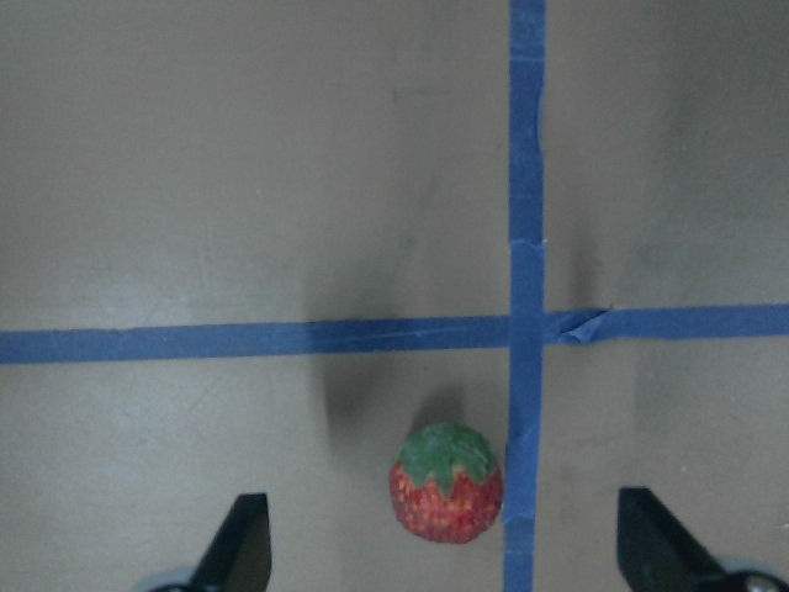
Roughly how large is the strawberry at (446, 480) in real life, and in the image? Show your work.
Physical span ≈ 3.1 cm
Endpoints: (446, 423), (446, 542)
Span in the image = 542 - 423 = 119 px
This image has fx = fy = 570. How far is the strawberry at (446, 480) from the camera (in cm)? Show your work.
Depth = focal length × physical span / span in the image = 570 × 3.1 / 119 = 14.8 cm
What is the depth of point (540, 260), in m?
0.166
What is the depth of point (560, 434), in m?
0.176
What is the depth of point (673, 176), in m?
0.162
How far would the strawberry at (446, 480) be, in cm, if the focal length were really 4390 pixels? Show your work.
Depth = focal length × physical span / span in the image = 4390 × 3.1 / 119 = 114.4 cm
